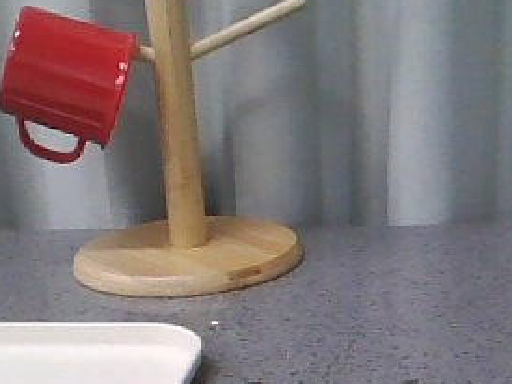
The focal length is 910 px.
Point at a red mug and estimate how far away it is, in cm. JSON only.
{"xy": [66, 69], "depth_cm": 51.8}
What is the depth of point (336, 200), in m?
0.69
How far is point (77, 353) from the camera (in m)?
0.46
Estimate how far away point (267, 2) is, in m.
0.64
